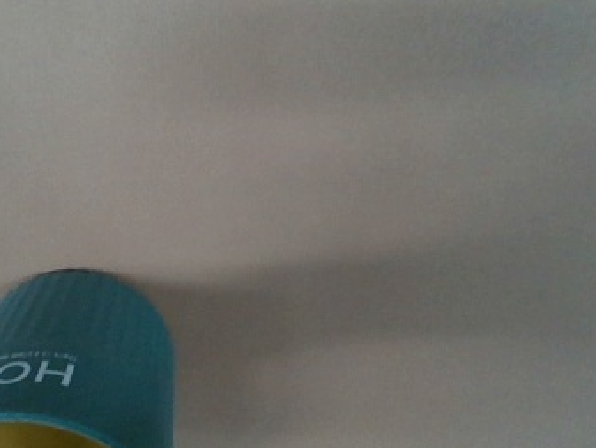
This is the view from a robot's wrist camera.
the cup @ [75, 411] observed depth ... 17 cm.
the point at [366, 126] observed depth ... 25 cm.
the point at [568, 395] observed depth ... 30 cm.
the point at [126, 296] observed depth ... 24 cm.
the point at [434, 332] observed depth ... 28 cm.
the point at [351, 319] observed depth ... 27 cm.
